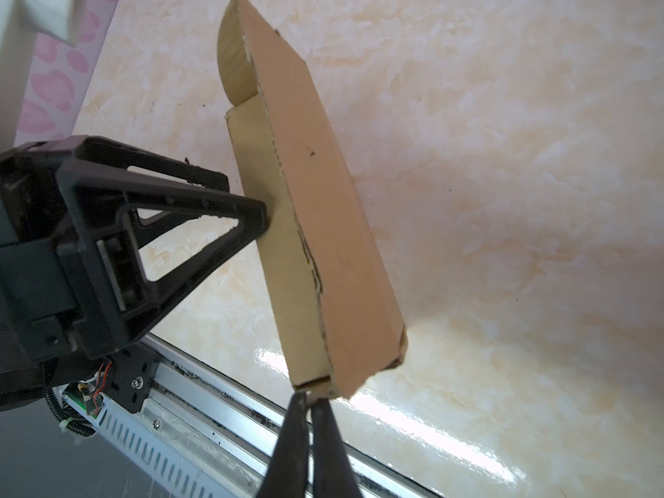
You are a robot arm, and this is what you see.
Q1. Which is closer: point column 629, row 434, point column 114, row 234?
A1. Point column 114, row 234.

Q2. What depth would a depth sensor at the camera report for point column 113, row 211? A rough figure will do.
A2. 91mm.

Q3. Distance of point column 592, row 455 from the lens? A rough figure will do.
A3. 219mm.

